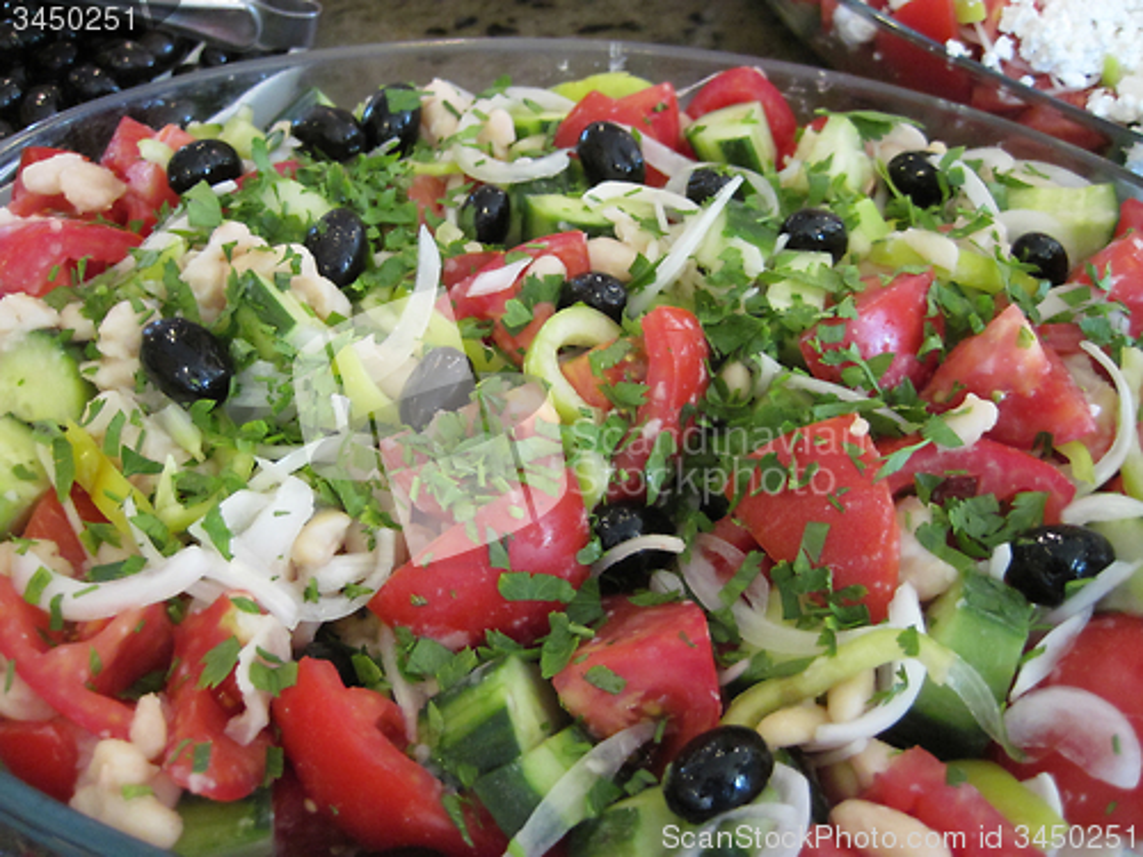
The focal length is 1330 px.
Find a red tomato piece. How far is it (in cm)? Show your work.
Location: (474, 577)
Opposite edges: (392, 625), (586, 519)
Size in pixels = √((586 - 392)² + (625 - 519)²) = 221 px
Real size ≈ 4.6 cm
Depth = focal length · real size / size in pixels = 1330 · 4.6 / 221 = 27.7 cm
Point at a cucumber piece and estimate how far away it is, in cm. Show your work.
Location: (984, 647)
Opposite edges: (936, 753), (997, 581)
Size in pixels = √((997 - 936)² + (753 - 581)²) = 182 px
Real size ≈ 3.6 cm
Depth = focal length · real size / size in pixels = 1330 · 3.6 / 182 = 26.3 cm
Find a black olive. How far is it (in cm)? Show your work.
Location: (718, 773)
Opposite edges: (668, 803), (764, 743)
Size in pixels = √((764 - 668)² + (803 - 743)²) = 113 px
Real size ≈ 2.1 cm
Depth = focal length · real size / size in pixels = 1330 · 2.1 / 113 = 24.7 cm
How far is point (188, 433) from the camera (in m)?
0.294
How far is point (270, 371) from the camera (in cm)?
30.1
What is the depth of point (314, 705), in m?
0.258
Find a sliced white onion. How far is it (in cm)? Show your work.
Location: (115, 590)
Opposite edges: (17, 590), (216, 567)
Size in pixels = √((216 - 17)² + (590 - 567)²) = 200 px
Real size ≈ 4.1 cm
Depth = focal length · real size / size in pixels = 1330 · 4.1 / 200 = 27.3 cm
